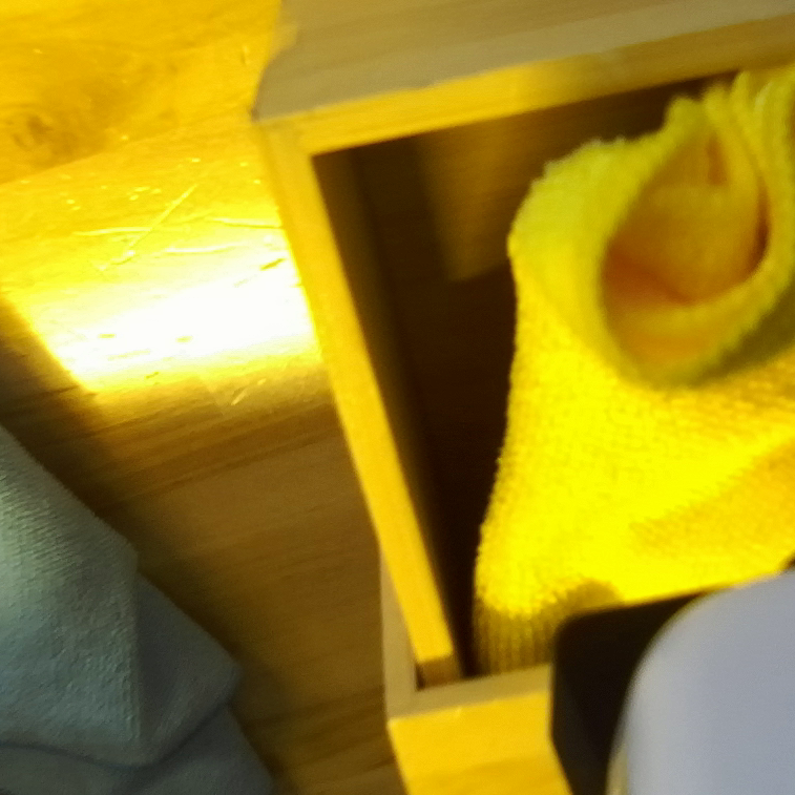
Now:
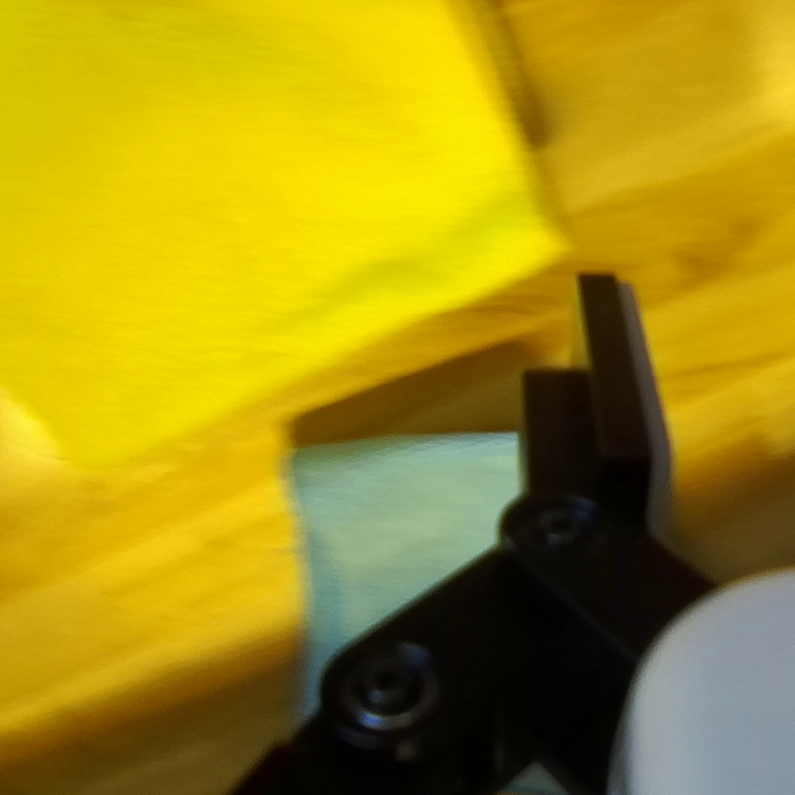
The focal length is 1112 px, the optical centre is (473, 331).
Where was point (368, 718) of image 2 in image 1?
on the gripper
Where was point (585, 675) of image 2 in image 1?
on the gripper
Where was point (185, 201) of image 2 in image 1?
out of view
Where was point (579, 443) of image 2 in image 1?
on the gripper
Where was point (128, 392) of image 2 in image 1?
out of view
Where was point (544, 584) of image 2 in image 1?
on the gripper
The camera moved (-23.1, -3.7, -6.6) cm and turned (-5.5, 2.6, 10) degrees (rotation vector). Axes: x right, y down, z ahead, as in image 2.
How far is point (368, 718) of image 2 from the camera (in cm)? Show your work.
Match in image 1: it moves with the camera, so can't triangulate
Depth by eye ≈ 9.0 cm
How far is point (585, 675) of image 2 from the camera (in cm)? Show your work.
Match in image 1: it moves with the camera, so can't triangulate
Depth by eye ≈ 10.1 cm
